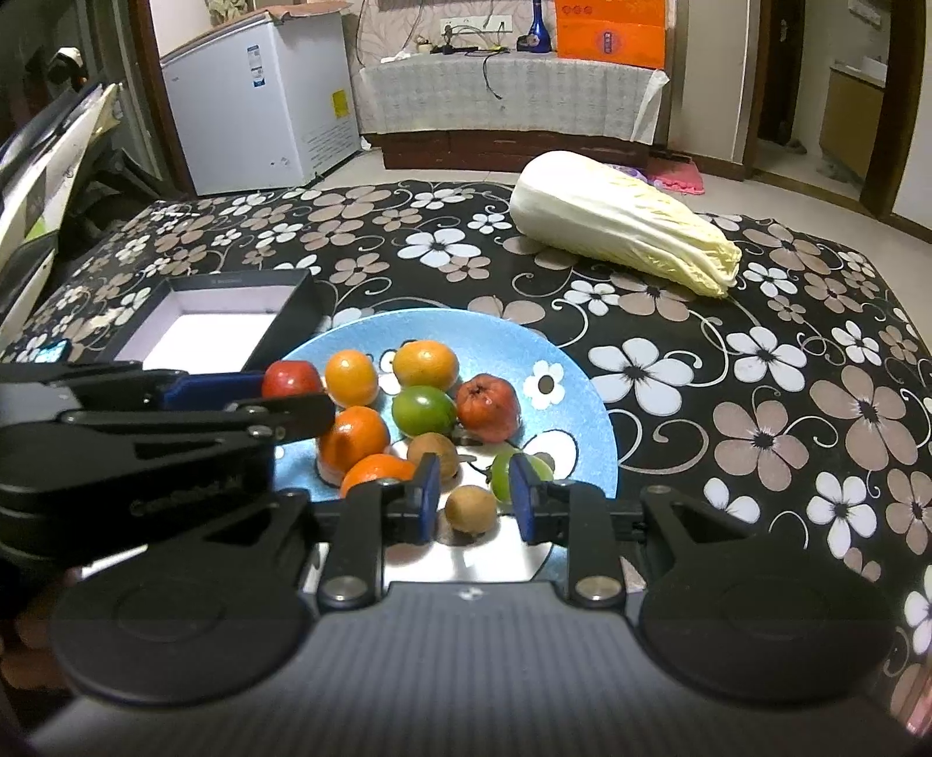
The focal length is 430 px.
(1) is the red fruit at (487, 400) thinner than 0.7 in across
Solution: No.
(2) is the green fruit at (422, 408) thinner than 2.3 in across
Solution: Yes.
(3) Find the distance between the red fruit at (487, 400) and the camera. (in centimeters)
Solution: 21.4
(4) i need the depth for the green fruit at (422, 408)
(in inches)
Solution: 8.7
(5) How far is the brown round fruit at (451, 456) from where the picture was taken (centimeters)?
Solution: 21.1
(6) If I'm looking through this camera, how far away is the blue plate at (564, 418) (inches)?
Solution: 8.9
